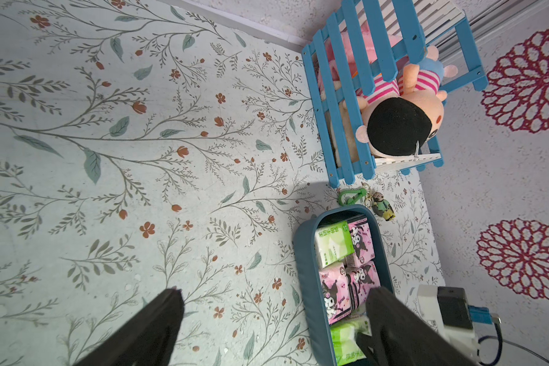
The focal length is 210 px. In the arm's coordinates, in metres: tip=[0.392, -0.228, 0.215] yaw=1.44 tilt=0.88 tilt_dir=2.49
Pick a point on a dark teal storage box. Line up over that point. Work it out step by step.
Dark teal storage box: pixel (307, 267)
Where the gripper would land: (196, 262)
Offset right in the picture ≈ 0.152 m
Offset up in the picture ≈ -0.011 m
Picture right, in the arm's axes = (cos(yaw), sin(yaw)) = (cos(1.44), sin(1.44)) = (0.130, 0.991)
Picture up, in the arm's axes = (-sin(yaw), cos(yaw)) = (-0.991, 0.130)
Move = offset right × picture right + offset up × picture up = 0.152 × (0.130, 0.991) + (-0.011) × (-0.991, 0.130) = (0.031, 0.149) m
New position = tip + move = (0.392, -0.228) + (0.031, 0.149) = (0.423, -0.079) m
Distance to move = √(0.031² + 0.149²) = 0.152 m
Lined up before the move (within 0.02 m)? 0.152 ≥ 0.02, so no
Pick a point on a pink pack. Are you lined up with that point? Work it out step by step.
Pink pack: pixel (332, 275)
Where the gripper would land: (196, 262)
Offset right in the picture ≈ 0.185 m
Offset up in the picture ≈ -0.022 m
Picture right, in the arm's axes = (cos(yaw), sin(yaw)) = (cos(1.44), sin(1.44)) = (0.130, 0.991)
Picture up, in the arm's axes = (-sin(yaw), cos(yaw)) = (-0.991, 0.130)
Move = offset right × picture right + offset up × picture up = 0.185 × (0.130, 0.991) + (-0.022) × (-0.991, 0.130) = (0.046, 0.180) m
New position = tip + move = (0.392, -0.228) + (0.046, 0.180) = (0.438, -0.048) m
Distance to move = √(0.046² + 0.180²) = 0.186 m
Lined up (within 0.02 m)? 0.186 ≥ 0.02, so no
